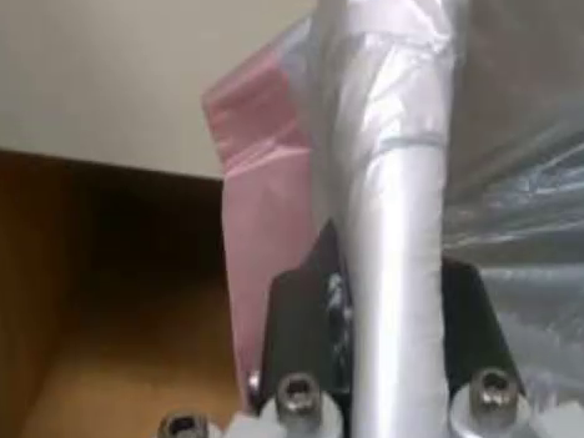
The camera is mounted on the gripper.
> Please tell me the depth of pixel column 466, row 367 as seen from the camera. [centimeters]
Approximately 10.8 centimetres.
> Compute the depth of the spot at column 389, row 251 in camera coordinates. [centimeters]
Approximately 10.8 centimetres.
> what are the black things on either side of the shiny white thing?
they're the gripper's fingers.
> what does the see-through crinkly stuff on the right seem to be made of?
thin clear plastic
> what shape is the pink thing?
a long, flat strip
